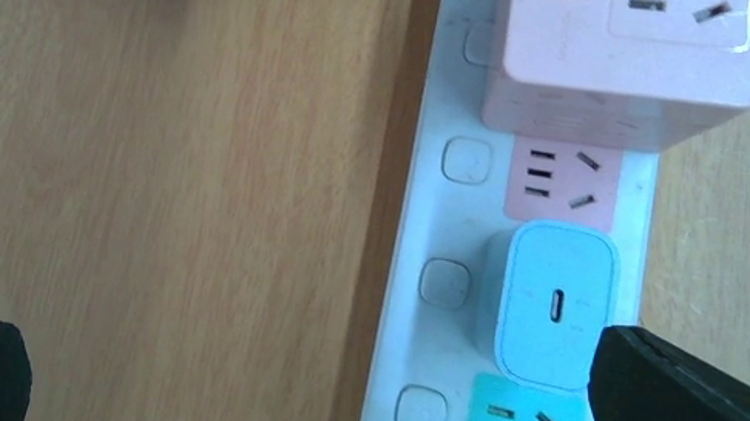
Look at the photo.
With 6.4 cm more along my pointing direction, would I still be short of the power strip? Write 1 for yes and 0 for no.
1

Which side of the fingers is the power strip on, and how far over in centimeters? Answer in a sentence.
Measured left/right from the fingertips, the power strip sits 5 cm to the right.

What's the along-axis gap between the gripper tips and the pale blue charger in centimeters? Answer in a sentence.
Along where the gripper points, the separation between its tips and the pale blue charger is 5 cm.

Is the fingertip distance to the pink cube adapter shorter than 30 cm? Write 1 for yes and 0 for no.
1

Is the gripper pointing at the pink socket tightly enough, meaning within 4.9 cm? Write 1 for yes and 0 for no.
0

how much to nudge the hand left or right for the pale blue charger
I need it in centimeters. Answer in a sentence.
The arm's lateral step to align the jaws with the pale blue charger is 6 cm to the right.

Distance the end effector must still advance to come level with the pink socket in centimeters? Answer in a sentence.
Projected onto the approach axis, the distance from the fingertips to the pink socket comes to 10 cm.

